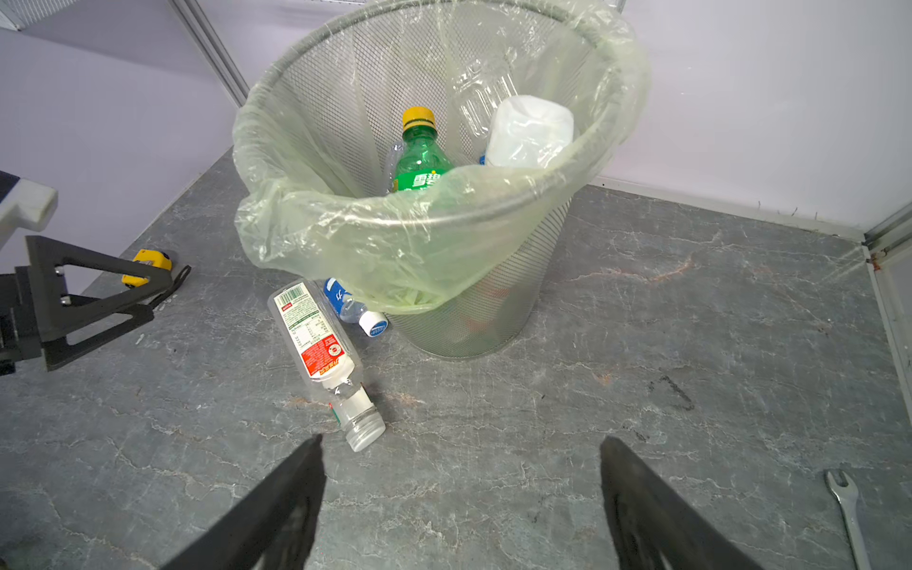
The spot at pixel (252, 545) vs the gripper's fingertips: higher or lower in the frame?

The spot at pixel (252, 545) is lower in the frame.

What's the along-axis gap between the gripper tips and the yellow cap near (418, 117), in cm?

25.2 centimeters ahead.

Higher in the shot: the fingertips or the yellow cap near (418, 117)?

In the shot, the yellow cap near (418, 117) appears higher than the fingertips.

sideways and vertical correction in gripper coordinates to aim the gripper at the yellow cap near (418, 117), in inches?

The gripper should go 1.7 inches to the left and 3.1 inches up.

